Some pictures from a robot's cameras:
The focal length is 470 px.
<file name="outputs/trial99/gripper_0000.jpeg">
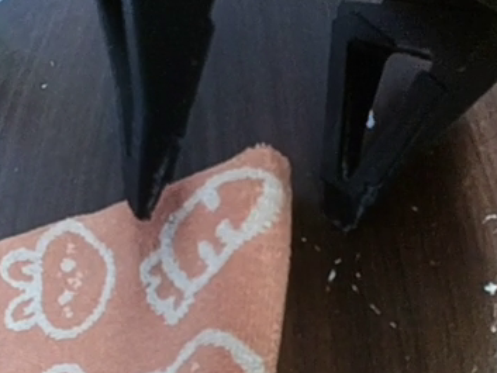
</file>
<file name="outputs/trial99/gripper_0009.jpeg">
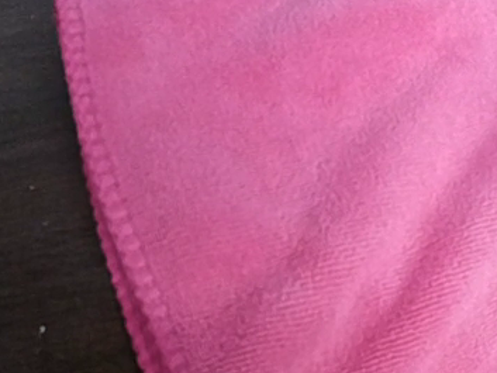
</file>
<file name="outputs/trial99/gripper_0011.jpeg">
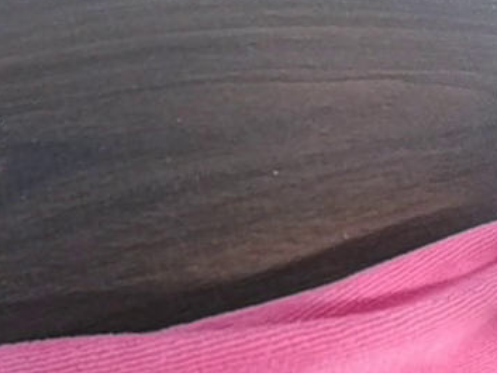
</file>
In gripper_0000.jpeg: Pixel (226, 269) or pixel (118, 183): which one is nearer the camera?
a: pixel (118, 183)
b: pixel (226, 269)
b
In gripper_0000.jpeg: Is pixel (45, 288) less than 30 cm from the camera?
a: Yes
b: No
a
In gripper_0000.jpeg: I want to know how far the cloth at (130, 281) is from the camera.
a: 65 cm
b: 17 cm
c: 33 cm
b
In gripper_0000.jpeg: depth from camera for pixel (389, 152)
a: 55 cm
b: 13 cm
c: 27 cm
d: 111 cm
b
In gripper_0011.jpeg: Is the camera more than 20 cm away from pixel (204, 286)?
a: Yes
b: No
b
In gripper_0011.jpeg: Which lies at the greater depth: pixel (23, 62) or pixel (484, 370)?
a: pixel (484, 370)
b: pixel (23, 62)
b
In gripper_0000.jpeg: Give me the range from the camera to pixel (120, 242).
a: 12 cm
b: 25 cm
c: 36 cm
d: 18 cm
d
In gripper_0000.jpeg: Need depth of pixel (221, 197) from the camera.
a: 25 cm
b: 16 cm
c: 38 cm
b
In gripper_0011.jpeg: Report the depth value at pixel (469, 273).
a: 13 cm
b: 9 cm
a
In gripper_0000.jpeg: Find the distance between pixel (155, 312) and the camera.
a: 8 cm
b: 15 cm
b
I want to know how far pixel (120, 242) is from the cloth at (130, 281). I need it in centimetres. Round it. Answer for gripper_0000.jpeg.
2 cm
